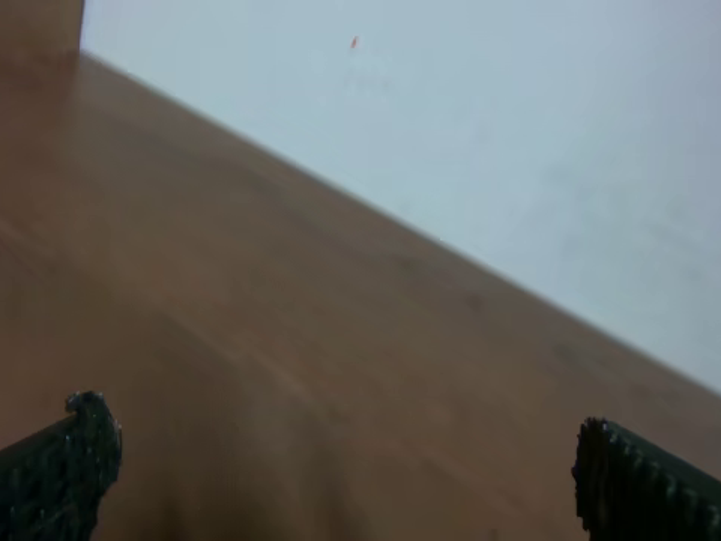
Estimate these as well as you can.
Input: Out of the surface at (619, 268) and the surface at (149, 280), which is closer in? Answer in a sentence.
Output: Measured from the camera, the closer of the surface at (619, 268) and the surface at (149, 280) is the surface at (149, 280).
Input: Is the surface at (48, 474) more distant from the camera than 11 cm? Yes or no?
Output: no
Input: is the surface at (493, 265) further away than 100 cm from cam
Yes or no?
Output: no
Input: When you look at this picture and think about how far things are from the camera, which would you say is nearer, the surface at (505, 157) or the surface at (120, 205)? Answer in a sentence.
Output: Between the surface at (505, 157) and the surface at (120, 205), the one more in the foreground is the surface at (120, 205).
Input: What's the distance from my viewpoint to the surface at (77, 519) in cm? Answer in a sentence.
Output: From the viewpoint of this photo, the surface at (77, 519) is 8.7 cm away.
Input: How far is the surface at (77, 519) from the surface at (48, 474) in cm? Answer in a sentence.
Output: The Euclidean distance from the surface at (77, 519) to the surface at (48, 474) measures 1.5 cm.
